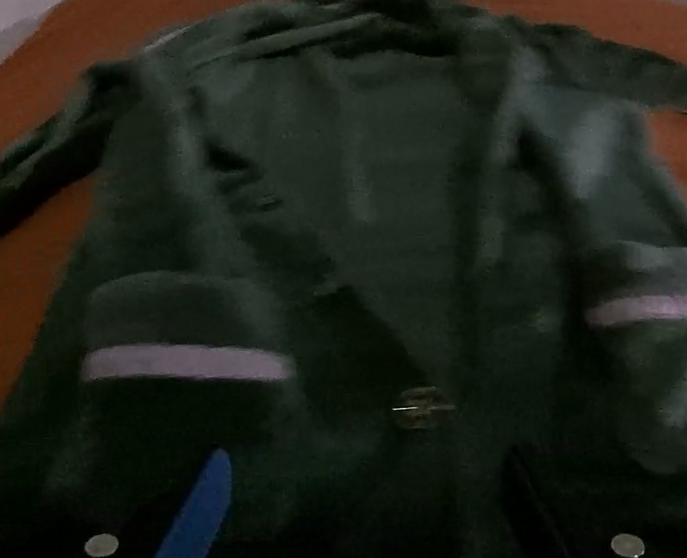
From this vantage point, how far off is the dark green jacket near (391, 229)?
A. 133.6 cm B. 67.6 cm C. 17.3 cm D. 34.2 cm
D. 34.2 cm
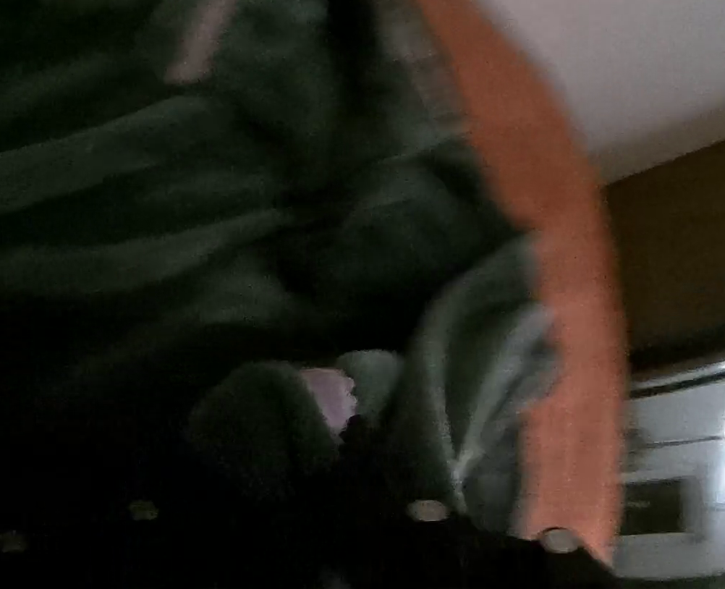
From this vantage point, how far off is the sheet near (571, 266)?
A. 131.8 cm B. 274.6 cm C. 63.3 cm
C. 63.3 cm
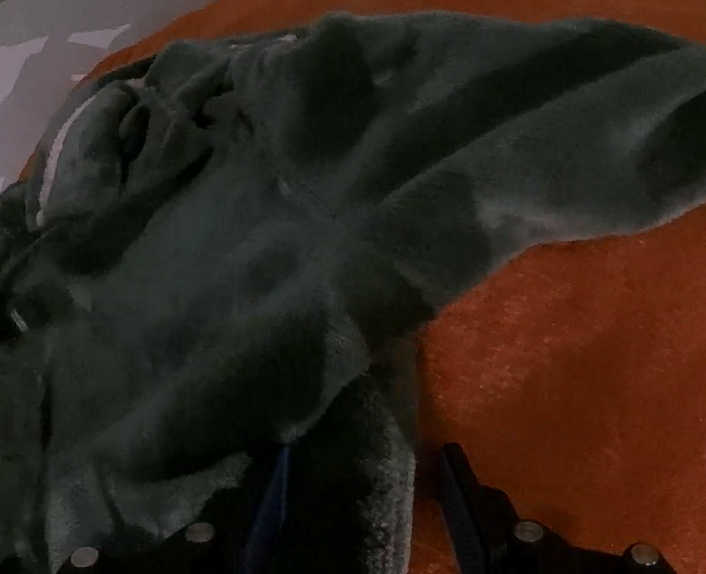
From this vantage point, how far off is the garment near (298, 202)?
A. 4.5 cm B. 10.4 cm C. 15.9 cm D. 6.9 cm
C. 15.9 cm
